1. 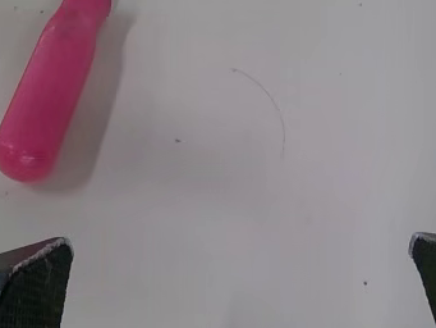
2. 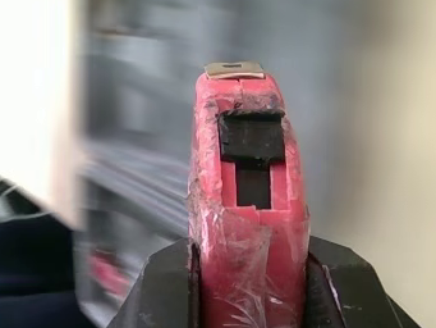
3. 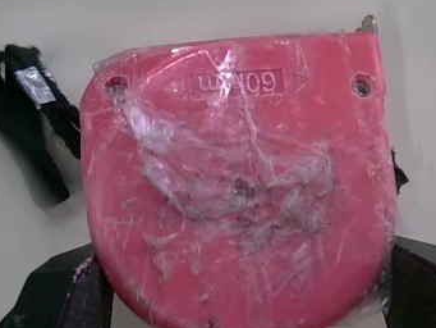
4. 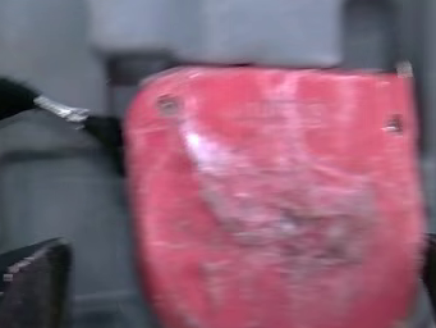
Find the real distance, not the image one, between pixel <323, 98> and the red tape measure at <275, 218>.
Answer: approx. 2.5 cm
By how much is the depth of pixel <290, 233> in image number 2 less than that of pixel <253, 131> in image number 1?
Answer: 12.3 cm
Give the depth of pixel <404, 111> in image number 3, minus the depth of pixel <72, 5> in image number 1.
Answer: -8.5 cm
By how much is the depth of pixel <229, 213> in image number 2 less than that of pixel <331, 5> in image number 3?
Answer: 3.5 cm
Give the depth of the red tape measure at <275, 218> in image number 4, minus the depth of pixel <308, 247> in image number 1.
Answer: -8.6 cm
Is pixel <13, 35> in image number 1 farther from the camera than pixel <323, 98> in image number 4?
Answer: yep
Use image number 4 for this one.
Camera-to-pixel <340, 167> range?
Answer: approx. 9.6 cm
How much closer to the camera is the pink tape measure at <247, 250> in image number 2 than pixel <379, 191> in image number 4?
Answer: 2.3 cm
